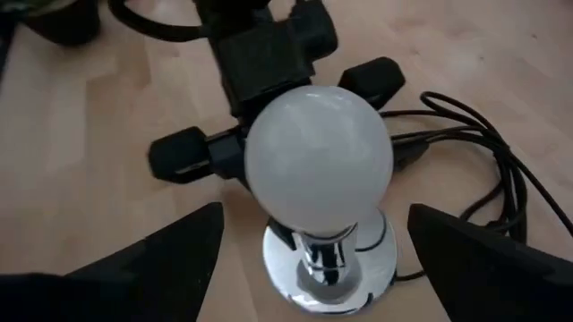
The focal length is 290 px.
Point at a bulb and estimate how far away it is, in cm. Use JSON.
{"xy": [319, 159], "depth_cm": 9.4}
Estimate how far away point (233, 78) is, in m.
0.157
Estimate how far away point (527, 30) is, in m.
0.327
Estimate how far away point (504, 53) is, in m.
0.314
